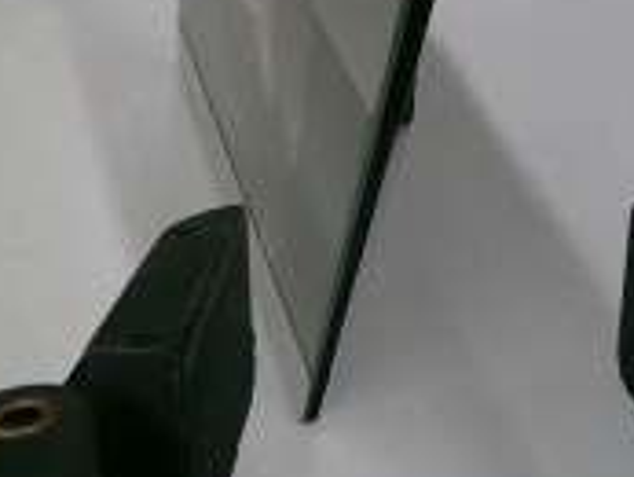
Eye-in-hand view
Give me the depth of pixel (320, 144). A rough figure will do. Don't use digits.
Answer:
one hundred seventy-two millimetres
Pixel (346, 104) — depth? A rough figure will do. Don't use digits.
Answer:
one hundred fifty-two millimetres
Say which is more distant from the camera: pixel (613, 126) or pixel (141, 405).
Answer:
pixel (613, 126)
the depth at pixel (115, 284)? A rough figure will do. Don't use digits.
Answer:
two hundred seventy-five millimetres
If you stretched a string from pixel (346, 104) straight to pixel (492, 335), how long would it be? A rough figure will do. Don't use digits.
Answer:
one hundred twenty-six millimetres
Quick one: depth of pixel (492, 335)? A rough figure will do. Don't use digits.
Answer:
two hundred fifty-two millimetres
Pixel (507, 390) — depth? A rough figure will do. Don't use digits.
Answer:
two hundred forty-three millimetres
